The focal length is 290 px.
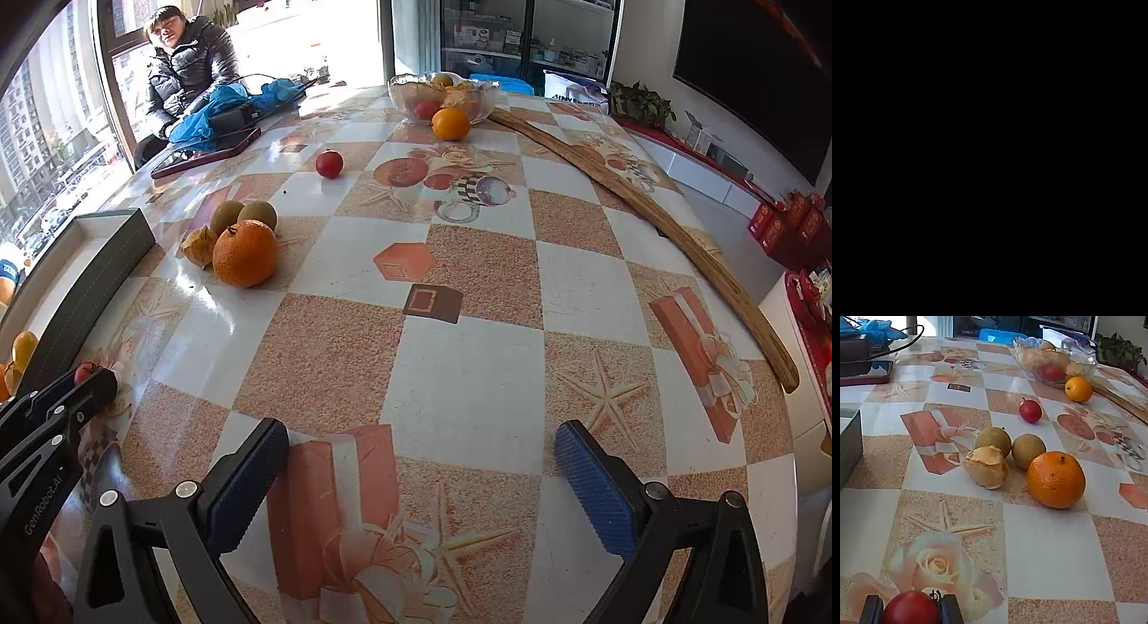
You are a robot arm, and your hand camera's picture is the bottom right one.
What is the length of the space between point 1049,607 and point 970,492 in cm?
8.6

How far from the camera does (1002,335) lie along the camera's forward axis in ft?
4.653

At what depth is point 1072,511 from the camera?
192 mm

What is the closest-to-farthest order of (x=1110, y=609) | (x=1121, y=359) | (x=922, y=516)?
(x=1110, y=609) < (x=922, y=516) < (x=1121, y=359)

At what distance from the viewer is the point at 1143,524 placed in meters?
0.203

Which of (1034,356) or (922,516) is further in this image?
(1034,356)

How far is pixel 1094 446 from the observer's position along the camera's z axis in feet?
0.913

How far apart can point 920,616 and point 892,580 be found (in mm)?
36

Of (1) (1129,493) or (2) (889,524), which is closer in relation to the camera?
(2) (889,524)

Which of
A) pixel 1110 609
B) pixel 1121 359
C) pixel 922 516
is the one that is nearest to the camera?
pixel 1110 609

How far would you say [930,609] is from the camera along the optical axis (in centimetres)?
9.7

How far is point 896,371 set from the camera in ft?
1.170

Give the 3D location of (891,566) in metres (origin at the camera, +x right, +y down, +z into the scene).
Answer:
(-0.049, 0.047, 0.129)

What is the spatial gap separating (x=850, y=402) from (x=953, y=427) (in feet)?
0.378

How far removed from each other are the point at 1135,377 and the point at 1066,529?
2237mm

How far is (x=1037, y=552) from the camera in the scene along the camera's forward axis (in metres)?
0.157

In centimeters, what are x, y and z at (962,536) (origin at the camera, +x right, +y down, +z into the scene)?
(-1.7, 3.6, 15.4)

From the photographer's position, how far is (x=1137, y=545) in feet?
0.594

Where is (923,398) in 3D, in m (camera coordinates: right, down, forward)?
(-0.068, -0.075, 0.289)

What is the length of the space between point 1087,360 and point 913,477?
36.2 cm

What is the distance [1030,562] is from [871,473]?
11.6cm

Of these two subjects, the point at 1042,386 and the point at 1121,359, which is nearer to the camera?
the point at 1042,386

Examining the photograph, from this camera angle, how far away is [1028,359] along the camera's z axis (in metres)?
0.385
